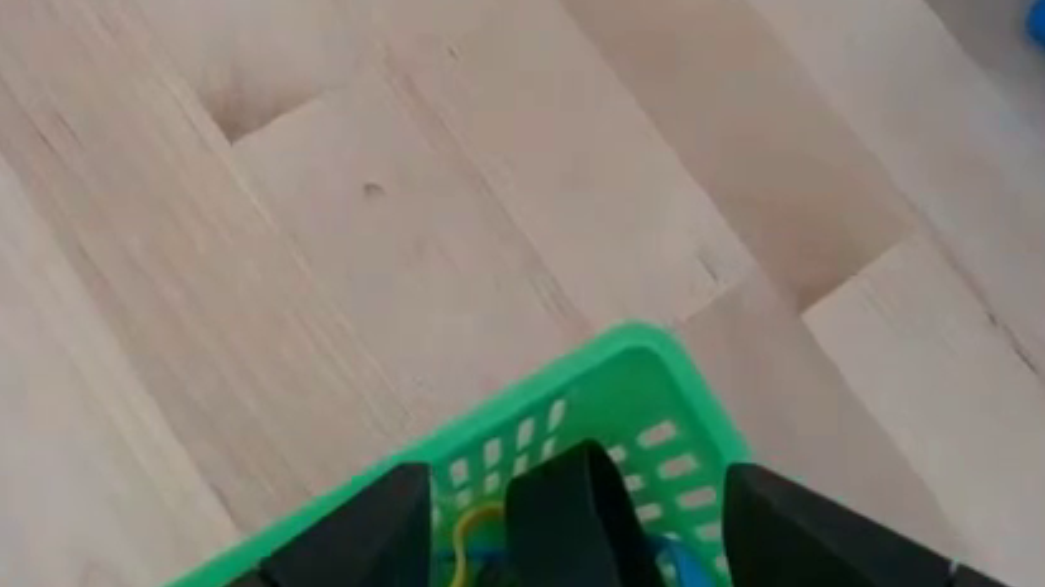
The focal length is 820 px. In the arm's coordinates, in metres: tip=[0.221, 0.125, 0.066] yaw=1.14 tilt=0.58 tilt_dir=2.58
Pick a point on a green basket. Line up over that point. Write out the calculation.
Green basket: pixel (540, 416)
Spot straight below the gripper: (545, 512)
Offset right in the image ≈ -0.002 m
Offset up in the image ≈ 0.017 m
Image right, in the arm's axes = (cos(yaw), sin(yaw)) = (cos(1.14), sin(1.14)) = (0.418, 0.909)
Image up, in the arm's axes = (-sin(yaw), cos(yaw)) = (-0.909, 0.418)
Move = offset right × image right + offset up × image up = -0.002 × (0.418, 0.909) + 0.017 × (-0.909, 0.418) = (-0.016, 0.005) m
Goal = tip + move = (0.221, 0.125) + (-0.016, 0.005) = (0.205, 0.130) m
Distance to move = √((-0.016)² + 0.005²) = 0.017 m
Lined up before moving (within 0.02 m)? 0.017 < 0.02, so yes
